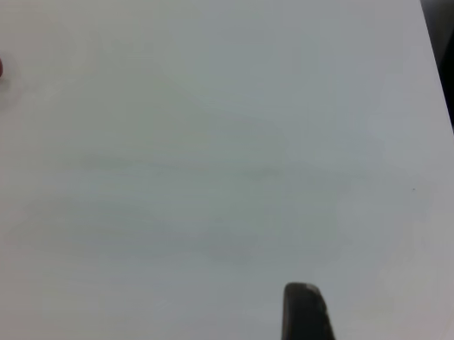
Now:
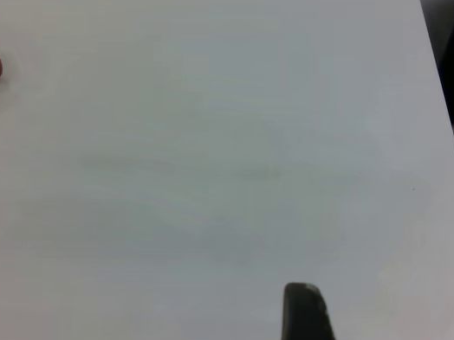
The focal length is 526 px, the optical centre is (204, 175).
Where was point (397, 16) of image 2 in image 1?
[397, 16]
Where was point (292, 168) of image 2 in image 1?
[292, 168]
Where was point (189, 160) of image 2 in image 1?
[189, 160]
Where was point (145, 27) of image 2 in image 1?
[145, 27]
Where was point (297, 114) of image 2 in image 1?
[297, 114]
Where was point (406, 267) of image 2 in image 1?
[406, 267]
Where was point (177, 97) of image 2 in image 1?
[177, 97]
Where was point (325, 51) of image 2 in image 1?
[325, 51]
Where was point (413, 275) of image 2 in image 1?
[413, 275]
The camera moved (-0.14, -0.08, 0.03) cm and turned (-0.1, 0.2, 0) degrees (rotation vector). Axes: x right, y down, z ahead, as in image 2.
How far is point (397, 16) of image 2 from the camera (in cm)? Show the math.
Same point in image 1: (397, 16)
Lens distortion: small
Without the rotation = (397, 16) rotated by (0.1, -0.2, 0) degrees = (395, 15)
Shift in x = 395 − 397 = -2 px, too small to triangulate
Depth by eye ≈ 62.8 cm
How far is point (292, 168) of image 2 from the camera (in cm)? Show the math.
Same point in image 1: (292, 168)
Lens distortion: small
Without the rotation = (292, 168) rotated by (0.1, -0.2, 0) degrees = (290, 167)
Shift in x = 290 − 292 = -2 px, too small to triangulate
Depth by eye ≈ 51.0 cm
